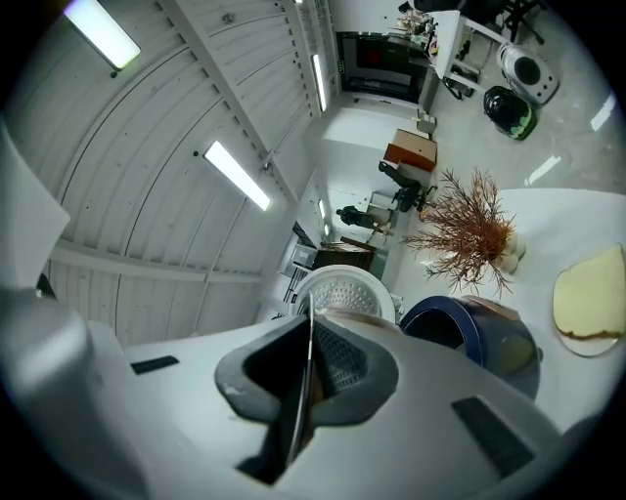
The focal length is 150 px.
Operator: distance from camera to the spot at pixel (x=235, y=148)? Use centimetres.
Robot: About 159.4 centimetres.
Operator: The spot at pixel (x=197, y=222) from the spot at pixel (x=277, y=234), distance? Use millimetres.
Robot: Around 1948 millimetres, point to point.
